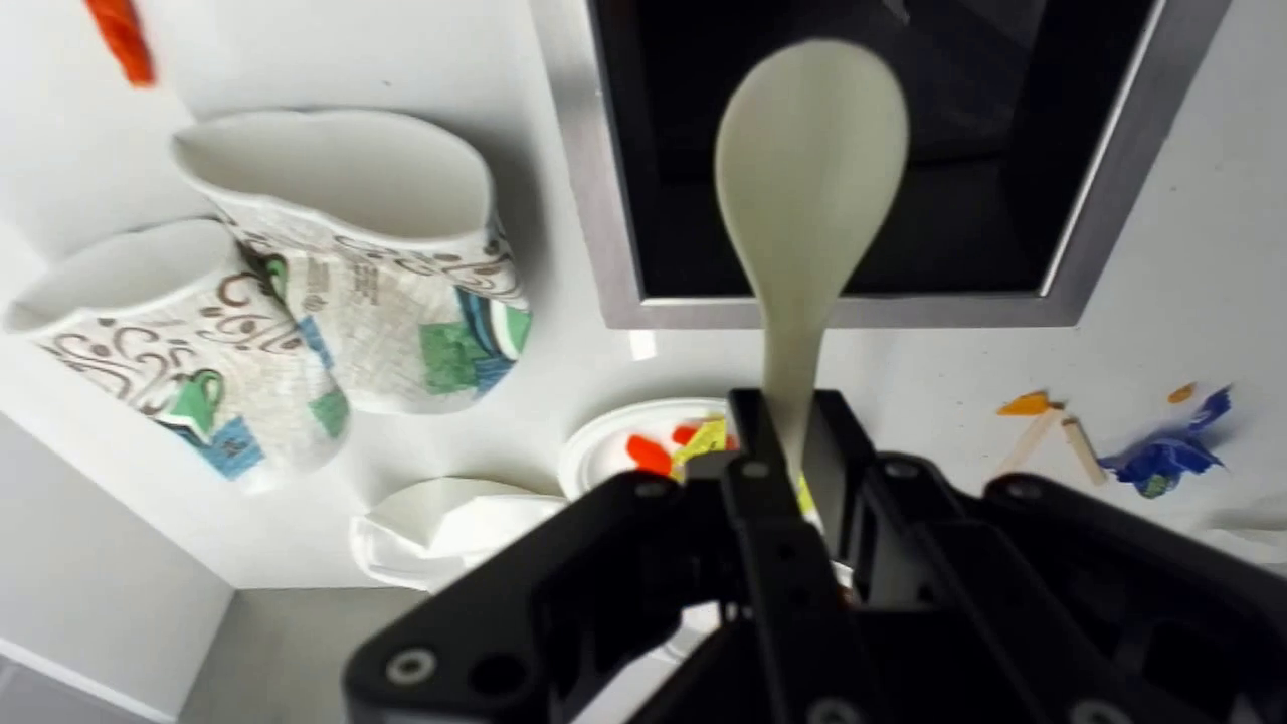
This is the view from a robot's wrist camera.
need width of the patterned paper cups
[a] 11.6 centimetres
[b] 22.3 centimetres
[a] 11.6 centimetres
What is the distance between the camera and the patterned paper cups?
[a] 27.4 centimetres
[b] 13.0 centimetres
[a] 27.4 centimetres
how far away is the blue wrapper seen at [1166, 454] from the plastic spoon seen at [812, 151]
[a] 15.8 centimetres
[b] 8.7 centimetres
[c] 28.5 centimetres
[c] 28.5 centimetres
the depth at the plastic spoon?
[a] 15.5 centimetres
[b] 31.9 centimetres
[a] 15.5 centimetres
